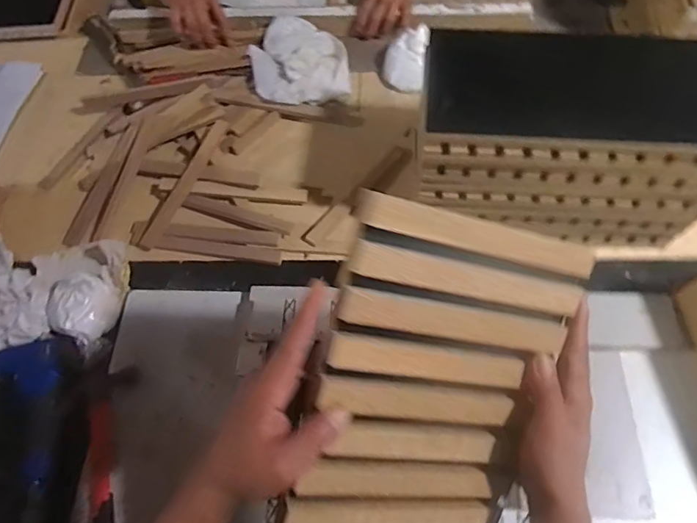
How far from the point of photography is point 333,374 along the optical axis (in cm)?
32.3

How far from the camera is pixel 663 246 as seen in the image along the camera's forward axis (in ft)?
2.354

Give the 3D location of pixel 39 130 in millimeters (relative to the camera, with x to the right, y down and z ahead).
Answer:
(-545, -231, 861)

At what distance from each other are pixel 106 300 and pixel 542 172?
0.583 meters

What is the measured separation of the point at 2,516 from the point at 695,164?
891 millimetres

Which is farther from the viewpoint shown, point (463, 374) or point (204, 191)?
point (204, 191)

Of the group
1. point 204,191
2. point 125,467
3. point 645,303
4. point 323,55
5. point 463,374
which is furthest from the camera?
point 323,55

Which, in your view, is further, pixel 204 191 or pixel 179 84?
pixel 179 84

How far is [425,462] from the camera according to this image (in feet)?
1.203

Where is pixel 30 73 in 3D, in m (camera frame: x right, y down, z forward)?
(-0.622, -0.367, 0.955)

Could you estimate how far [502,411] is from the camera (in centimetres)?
37.2

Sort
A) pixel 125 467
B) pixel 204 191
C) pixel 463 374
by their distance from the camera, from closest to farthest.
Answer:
pixel 463 374, pixel 125 467, pixel 204 191

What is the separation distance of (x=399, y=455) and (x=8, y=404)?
52.1cm

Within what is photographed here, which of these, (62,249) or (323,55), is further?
(323,55)

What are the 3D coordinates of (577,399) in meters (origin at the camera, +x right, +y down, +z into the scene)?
(0.167, 0.100, 0.363)

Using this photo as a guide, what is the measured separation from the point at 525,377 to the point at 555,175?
33.0 centimetres

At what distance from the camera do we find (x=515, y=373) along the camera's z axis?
14.49 inches

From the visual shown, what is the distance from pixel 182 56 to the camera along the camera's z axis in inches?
34.06

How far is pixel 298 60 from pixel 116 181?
0.359m

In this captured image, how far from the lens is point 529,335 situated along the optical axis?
0.367 meters

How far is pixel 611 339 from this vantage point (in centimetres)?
61.5

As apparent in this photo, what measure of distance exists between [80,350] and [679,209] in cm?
79.2

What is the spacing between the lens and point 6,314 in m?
0.661
